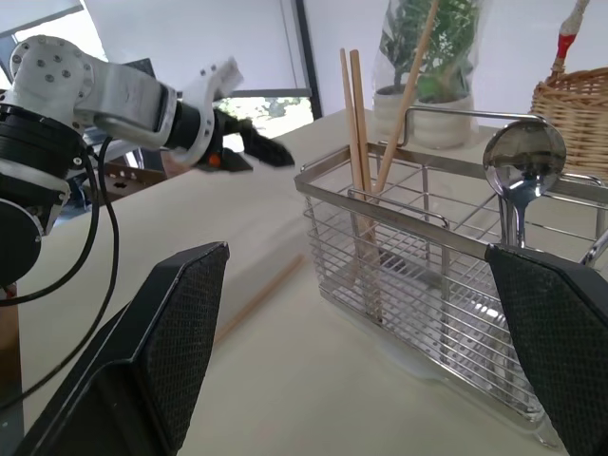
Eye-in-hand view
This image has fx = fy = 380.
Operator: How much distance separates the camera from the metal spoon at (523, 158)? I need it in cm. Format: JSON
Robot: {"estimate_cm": 21.7}
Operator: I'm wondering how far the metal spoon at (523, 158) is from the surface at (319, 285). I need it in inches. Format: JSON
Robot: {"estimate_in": 8.5}
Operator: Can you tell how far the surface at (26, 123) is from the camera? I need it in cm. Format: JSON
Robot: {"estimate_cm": 26.4}
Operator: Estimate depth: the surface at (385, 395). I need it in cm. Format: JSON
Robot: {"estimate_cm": 27.8}
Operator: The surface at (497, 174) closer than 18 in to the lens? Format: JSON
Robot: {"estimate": true}
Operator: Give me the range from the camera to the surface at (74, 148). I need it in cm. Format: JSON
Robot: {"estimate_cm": 28.6}
